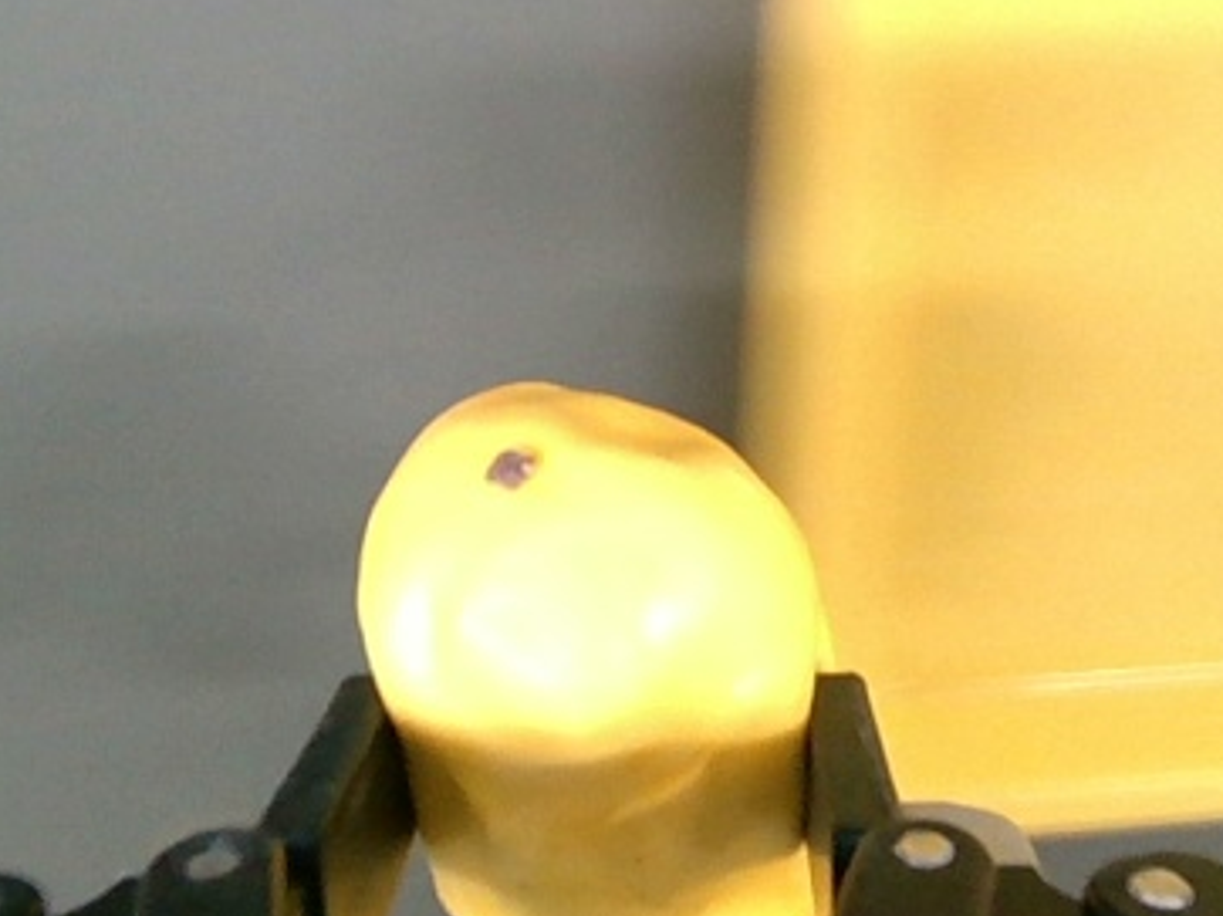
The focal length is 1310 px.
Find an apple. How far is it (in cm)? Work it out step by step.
Pixel: (586, 586)
Edge pixels: (380, 687), (812, 687)
Apparent size = 812 - 380 = 432 px
True size: about 4.7 cm
Distance from the camera = focal length * true size / apparent size = 1310 * 4.7 / 432 = 14.3 cm
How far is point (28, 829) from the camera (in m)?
0.316
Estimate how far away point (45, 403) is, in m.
0.282
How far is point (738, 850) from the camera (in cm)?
14.8
